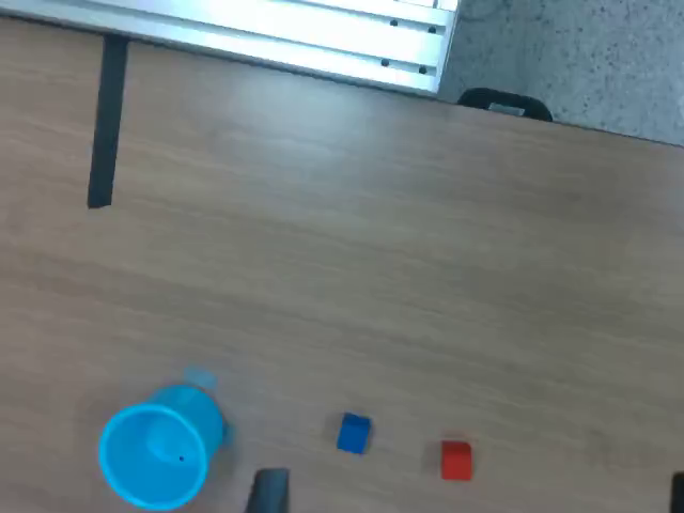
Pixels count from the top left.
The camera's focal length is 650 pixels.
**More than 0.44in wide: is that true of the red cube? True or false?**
true

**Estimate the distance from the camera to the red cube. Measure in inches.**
23in

